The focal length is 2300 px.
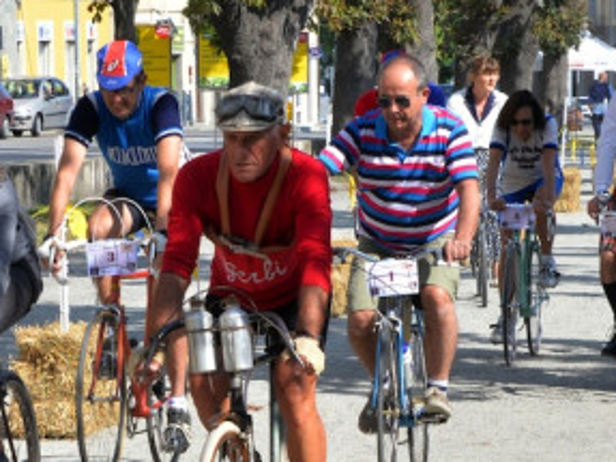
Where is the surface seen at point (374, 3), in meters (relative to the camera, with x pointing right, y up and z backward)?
(0.90, 3.07, -31.22)

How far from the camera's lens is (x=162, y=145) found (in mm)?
10109

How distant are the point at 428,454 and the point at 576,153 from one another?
44322 millimetres

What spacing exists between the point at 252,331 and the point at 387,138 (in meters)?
3.14

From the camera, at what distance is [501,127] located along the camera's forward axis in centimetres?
1454

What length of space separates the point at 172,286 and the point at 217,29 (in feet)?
58.9

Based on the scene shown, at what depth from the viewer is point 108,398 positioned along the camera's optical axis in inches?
396

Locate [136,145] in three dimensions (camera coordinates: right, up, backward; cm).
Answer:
(-77, 38, -1029)

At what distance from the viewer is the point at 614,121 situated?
1271 centimetres

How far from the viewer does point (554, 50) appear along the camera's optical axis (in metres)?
47.0

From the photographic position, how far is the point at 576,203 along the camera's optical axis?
3123 centimetres

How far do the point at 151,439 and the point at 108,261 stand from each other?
78cm

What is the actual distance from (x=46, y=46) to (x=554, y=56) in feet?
102

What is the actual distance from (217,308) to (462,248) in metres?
2.61

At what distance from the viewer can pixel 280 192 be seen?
688 centimetres

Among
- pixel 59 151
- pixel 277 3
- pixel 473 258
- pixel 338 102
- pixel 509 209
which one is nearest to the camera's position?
pixel 59 151

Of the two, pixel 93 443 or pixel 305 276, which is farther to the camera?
pixel 93 443

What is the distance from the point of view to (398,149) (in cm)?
970

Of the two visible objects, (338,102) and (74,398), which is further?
(338,102)

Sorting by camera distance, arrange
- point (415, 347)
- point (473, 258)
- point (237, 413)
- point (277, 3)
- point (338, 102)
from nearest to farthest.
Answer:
point (237, 413), point (415, 347), point (473, 258), point (277, 3), point (338, 102)

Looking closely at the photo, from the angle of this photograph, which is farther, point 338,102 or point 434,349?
point 338,102

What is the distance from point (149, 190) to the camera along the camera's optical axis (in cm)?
1040

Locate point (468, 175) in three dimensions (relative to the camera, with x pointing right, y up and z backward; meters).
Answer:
(0.67, 0.23, -9.59)
